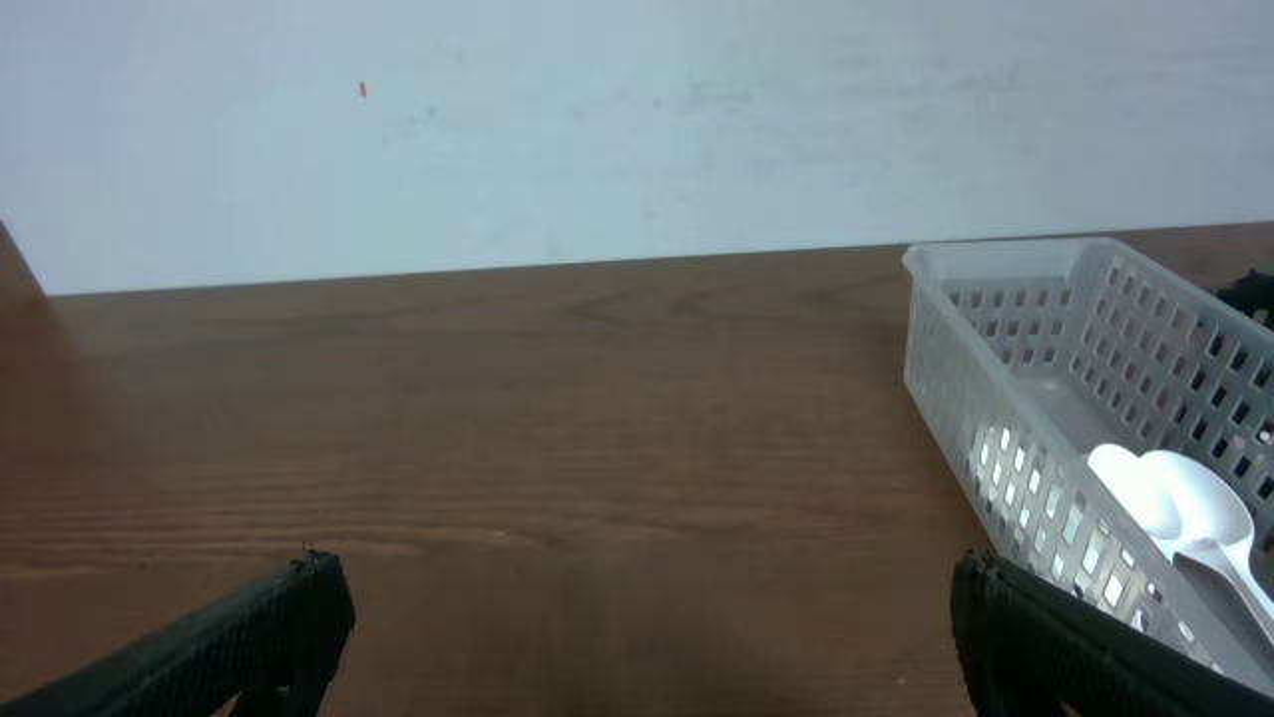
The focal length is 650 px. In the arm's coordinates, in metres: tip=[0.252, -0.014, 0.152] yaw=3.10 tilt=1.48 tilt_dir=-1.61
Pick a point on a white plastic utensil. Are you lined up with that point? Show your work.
White plastic utensil: pixel (1219, 530)
Where the gripper would land if lowered straight down: below the picture
Offset right in the picture: about 0.249 m
Offset up in the picture: about 0.136 m
Picture right, in the arm's axes = (cos(yaw), sin(yaw)) = (cos(3.10), sin(3.10)) = (-0.999, 0.042)
Picture up, in the arm's axes = (-sin(yaw), cos(yaw)) = (-0.042, -0.999)
Move = offset right * picture right + offset up * picture up = 0.249 * (-0.999, 0.042) + 0.136 * (-0.042, -0.999) = (-0.254, -0.125) m
New position = tip + move = (0.252, -0.014) + (-0.254, -0.125) = (-0.002, -0.139) m
Length of the move = sqrt((-0.254)^2 + (-0.125)^2) = 0.283 m
Lined up (within 0.02 m)? 0.283 >= 0.02, so no
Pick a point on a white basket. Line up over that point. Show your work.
White basket: pixel (1077, 351)
Where the gripper would land if lowered straight down: below the picture
Offset right in the picture: about 0.269 m
Offset up in the picture: about 0.284 m
Picture right, in the arm's axes = (cos(yaw), sin(yaw)) = (cos(3.10), sin(3.10)) = (-0.999, 0.042)
Picture up, in the arm's axes = (-sin(yaw), cos(yaw)) = (-0.042, -0.999)
Move = offset right * picture right + offset up * picture up = 0.269 * (-0.999, 0.042) + 0.284 * (-0.042, -0.999) = (-0.281, -0.272) m
New position = tip + move = (0.252, -0.014) + (-0.281, -0.272) = (-0.029, -0.286) m
Length of the move = sqrt((-0.281)^2 + (-0.272)^2) = 0.391 m
Lined up already (within 0.02 m)? 0.391 >= 0.02, so no
